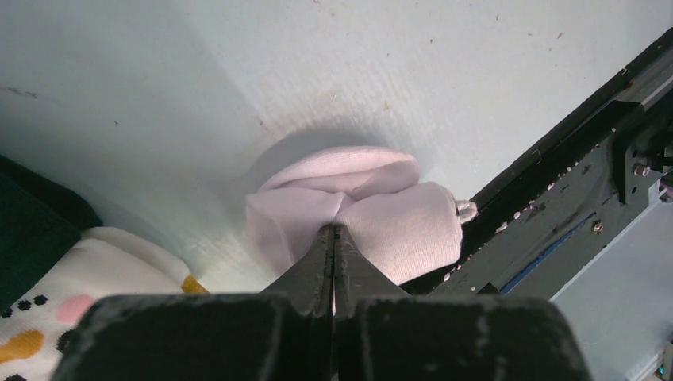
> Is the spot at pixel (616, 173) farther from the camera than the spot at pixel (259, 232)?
Yes
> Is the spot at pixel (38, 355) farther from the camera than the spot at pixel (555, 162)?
No
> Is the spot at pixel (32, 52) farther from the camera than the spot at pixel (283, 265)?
No
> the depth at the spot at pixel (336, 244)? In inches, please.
That's 4.7 in.
